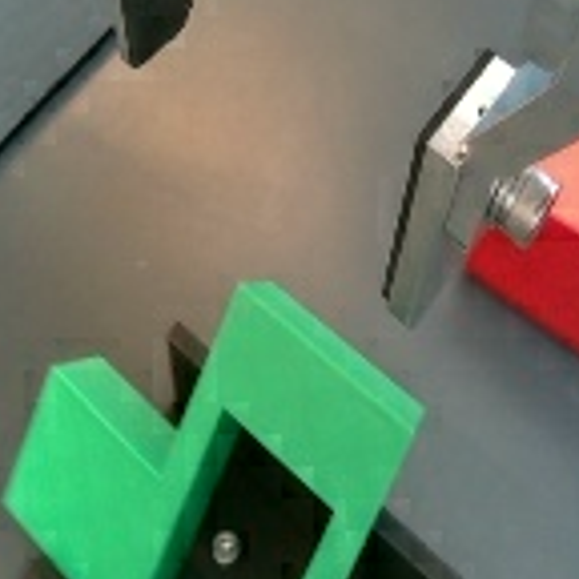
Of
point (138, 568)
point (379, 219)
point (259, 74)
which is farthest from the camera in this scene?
point (259, 74)

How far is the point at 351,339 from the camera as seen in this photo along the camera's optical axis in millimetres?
295

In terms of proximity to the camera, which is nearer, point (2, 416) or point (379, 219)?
point (2, 416)

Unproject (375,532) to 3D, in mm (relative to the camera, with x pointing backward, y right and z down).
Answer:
(-211, 28, 60)

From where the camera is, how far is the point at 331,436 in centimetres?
18.4

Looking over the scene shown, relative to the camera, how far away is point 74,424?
211mm

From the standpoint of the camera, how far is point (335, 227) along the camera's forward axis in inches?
12.63

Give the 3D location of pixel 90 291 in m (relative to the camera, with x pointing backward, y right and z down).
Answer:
(-0.294, -0.095, 0.001)

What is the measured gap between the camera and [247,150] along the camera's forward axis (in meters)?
0.337

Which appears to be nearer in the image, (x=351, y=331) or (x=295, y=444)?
(x=295, y=444)

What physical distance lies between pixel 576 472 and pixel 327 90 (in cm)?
19.3

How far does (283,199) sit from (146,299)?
8.1 centimetres

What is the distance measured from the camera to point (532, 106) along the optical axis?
0.332 ft

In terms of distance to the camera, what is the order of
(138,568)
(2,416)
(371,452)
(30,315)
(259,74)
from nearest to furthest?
(371,452)
(138,568)
(2,416)
(30,315)
(259,74)

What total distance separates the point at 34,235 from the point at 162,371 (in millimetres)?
88

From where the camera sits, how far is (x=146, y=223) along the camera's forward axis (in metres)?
0.312

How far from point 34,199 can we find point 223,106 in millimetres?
109

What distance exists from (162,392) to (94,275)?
0.192 feet

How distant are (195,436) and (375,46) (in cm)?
24.4

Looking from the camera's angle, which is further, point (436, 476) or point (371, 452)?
point (436, 476)

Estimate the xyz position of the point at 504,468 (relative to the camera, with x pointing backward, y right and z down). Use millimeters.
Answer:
(-275, 91, 57)

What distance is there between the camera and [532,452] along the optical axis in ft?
0.917

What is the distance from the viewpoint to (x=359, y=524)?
182mm
